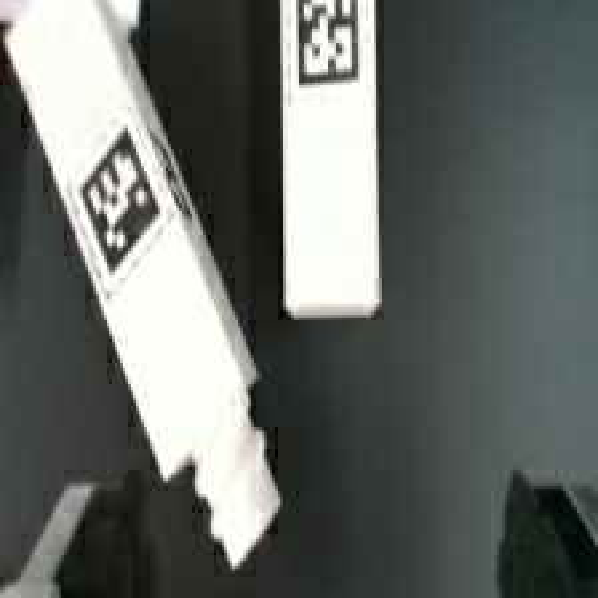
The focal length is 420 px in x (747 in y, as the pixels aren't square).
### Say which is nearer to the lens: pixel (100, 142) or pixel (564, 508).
pixel (564, 508)

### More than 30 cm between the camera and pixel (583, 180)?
no

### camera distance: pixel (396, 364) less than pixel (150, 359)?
no

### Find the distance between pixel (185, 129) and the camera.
16.9 cm

